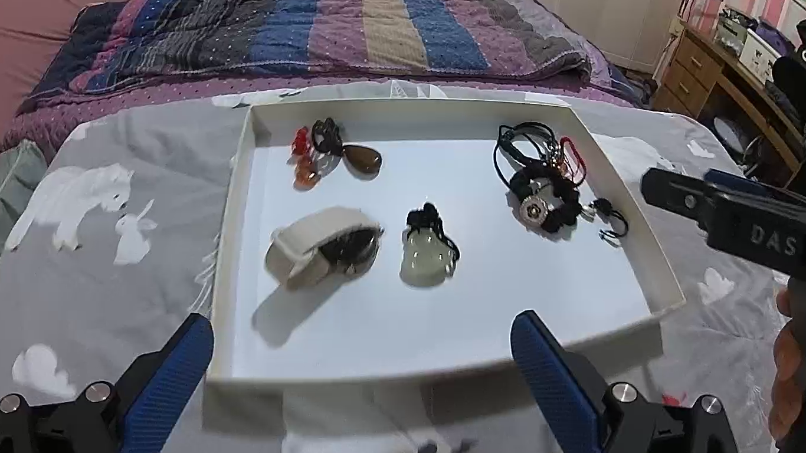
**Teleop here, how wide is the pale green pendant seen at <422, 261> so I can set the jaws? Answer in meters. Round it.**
0.04 meters.

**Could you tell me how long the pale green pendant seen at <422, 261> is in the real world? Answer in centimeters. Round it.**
6 centimeters.

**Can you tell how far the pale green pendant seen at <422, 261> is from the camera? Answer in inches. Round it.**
9 inches.

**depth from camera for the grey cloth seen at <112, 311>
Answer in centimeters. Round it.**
21 centimeters.

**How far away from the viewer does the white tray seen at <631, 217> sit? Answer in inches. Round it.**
10 inches.

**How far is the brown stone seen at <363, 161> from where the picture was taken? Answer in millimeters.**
300 millimeters.

